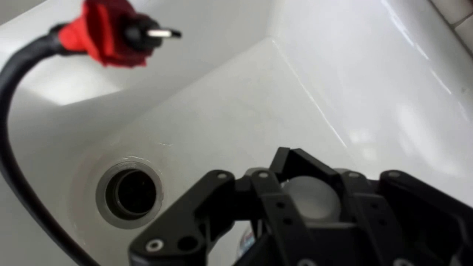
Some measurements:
The estimated width of the drain seen at (128, 195) is 11.3 cm.
